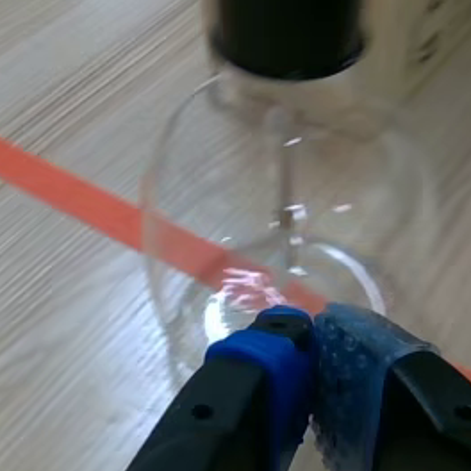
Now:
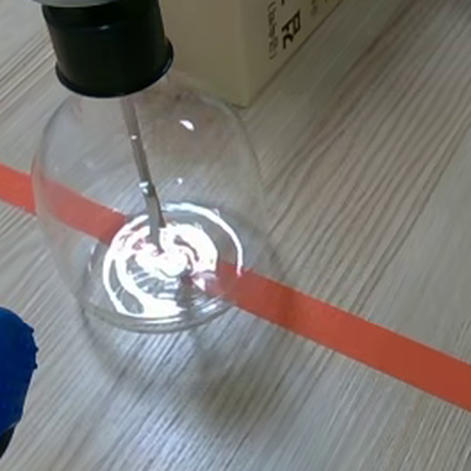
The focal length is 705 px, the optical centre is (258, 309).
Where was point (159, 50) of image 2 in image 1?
[356, 25]
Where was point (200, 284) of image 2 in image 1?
hidden
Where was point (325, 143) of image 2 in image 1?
[469, 184]
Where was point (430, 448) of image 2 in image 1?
out of view
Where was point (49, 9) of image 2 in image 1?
out of view
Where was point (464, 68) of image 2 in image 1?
out of view
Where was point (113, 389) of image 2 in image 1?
hidden
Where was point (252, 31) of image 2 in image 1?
[394, 44]
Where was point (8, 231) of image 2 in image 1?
[80, 256]
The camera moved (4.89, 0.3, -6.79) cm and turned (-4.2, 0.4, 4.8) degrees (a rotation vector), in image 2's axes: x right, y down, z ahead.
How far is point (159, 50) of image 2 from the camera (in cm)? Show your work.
In image 1: (356, 25)
Lens distortion: small
Without the rotation = (356, 25) rotated by (4.2, -0.4, -4.8) degrees = (327, -44)
Parallax in x = 327 - 159 = 168 px
Pixels from centre = 327 - 258 = 69 px
Depth = (focal length * move right - pixels from centre * move ahead) / parallax = (705 * 4.89 - 69 * (-6.79)) / 168 = (3447.45 - (-468.51)) / 168 = 3915.96 / 168 = 23.3 cm
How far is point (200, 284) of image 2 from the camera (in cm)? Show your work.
In image 1: hidden, so can't triangulate
Estimated depth ~ 29.0 cm
